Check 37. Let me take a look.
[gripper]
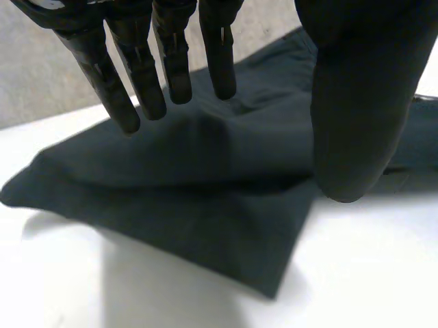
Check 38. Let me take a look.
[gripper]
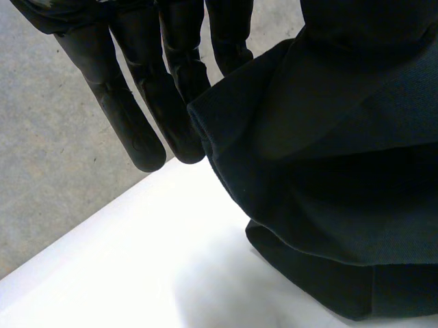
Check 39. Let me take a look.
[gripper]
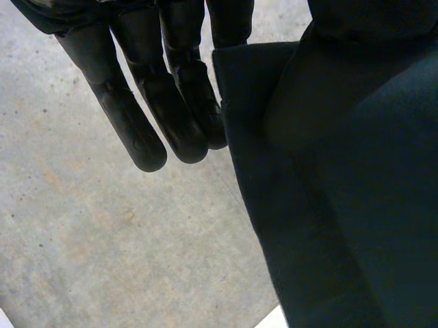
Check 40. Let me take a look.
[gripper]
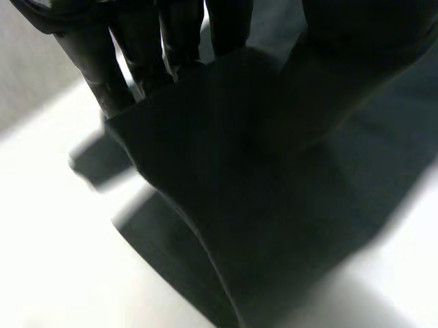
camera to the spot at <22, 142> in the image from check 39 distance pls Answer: I'd say 63.2 cm.
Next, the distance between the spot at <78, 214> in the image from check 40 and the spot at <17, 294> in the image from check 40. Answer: I get 11.0 cm.
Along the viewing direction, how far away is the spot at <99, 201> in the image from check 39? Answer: 64.7 cm.
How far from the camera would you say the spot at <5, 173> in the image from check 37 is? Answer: Approximately 39.8 cm.
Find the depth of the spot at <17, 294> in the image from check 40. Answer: About 31.6 cm.
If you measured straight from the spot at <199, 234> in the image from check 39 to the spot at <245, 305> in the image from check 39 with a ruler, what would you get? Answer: It comes to 21.2 cm.
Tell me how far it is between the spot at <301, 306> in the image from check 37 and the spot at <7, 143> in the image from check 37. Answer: Looks like 57.8 cm.
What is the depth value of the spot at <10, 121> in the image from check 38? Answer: About 51.8 cm from the camera.
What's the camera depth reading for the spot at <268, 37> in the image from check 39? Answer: Estimated at 83.3 cm.
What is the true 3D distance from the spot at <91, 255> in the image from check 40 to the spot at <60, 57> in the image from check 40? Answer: I get 50.9 cm.
